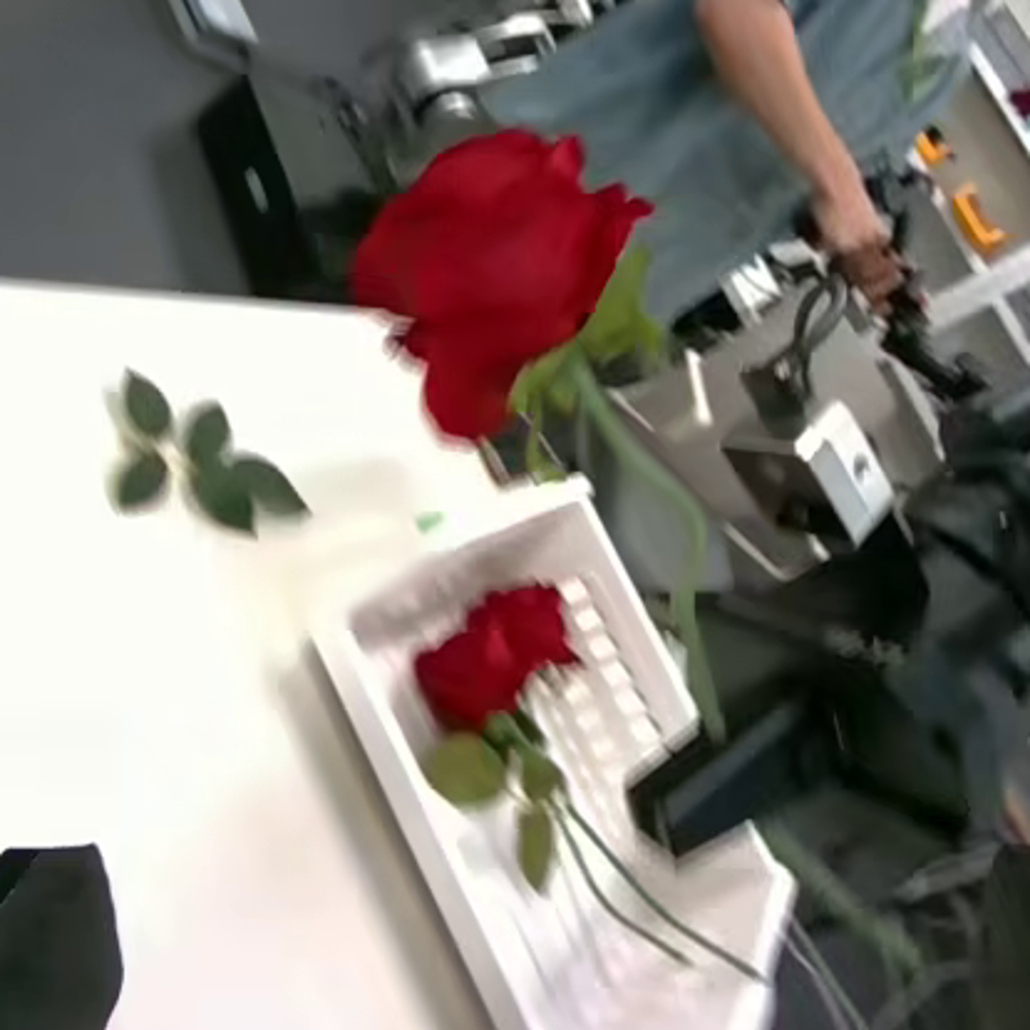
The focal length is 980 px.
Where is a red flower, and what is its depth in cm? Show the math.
Position in the image: (500, 644)
Edges: (431, 708), (561, 605)
Size in pixels = √((561 - 431)² + (708 - 605)²) = 166 px
Actual size ≈ 12.2 cm
Distance from the camera = focal length × actual size / size in pixels = 980 × 12.2 / 166 = 72.0 cm
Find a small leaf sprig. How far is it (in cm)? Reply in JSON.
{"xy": [202, 450], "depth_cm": 62.1}
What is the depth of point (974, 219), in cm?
391.2
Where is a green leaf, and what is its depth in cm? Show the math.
Position in the image: (462, 770)
Edges: (445, 798), (489, 744)
Size in pixels = √((489 - 445)² + (798 - 744)²) = 70 px
Actual size ≈ 4.4 cm
Distance from the camera = focal length × actual size / size in pixels = 980 × 4.4 / 70 = 61.6 cm
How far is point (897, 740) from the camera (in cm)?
28.8
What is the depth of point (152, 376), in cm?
62.3
